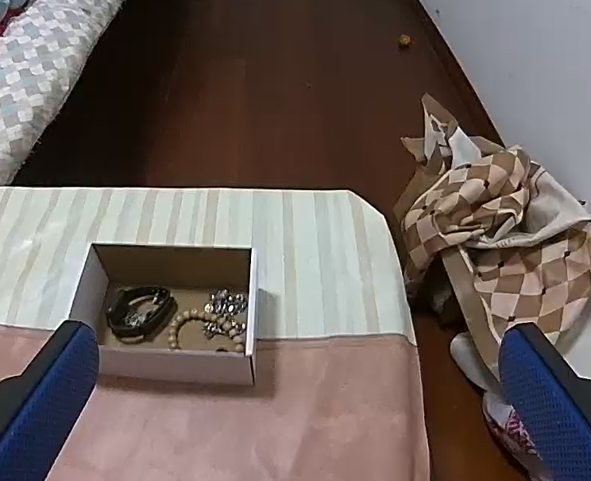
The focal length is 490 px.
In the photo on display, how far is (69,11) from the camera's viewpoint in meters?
0.973

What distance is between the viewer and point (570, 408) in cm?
8.0

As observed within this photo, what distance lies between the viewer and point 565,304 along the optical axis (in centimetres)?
76.5

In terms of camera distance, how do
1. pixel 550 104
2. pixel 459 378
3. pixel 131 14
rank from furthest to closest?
pixel 131 14 > pixel 550 104 > pixel 459 378

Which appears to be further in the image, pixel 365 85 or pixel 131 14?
pixel 131 14

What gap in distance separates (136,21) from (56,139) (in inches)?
32.11

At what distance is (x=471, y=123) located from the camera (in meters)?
1.471

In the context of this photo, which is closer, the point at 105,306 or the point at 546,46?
the point at 105,306

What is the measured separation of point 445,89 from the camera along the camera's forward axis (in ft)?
5.308

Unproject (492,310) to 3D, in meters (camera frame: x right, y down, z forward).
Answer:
(0.348, 0.130, 0.819)

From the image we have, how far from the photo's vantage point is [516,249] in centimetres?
87.9

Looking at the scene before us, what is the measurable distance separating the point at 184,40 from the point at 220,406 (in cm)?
167.7

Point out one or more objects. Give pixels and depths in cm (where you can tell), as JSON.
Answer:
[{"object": "wooden bead bracelet", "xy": [200, 331]}, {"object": "black bracelet", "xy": [140, 311]}, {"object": "small open cardboard box", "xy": [175, 366], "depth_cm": 44.2}]

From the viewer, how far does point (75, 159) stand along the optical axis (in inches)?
52.80

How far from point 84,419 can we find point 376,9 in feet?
6.785

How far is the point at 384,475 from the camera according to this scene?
1.364 feet

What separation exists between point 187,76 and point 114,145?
1.354 feet

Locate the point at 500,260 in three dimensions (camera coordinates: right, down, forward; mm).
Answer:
(404, 46, 909)
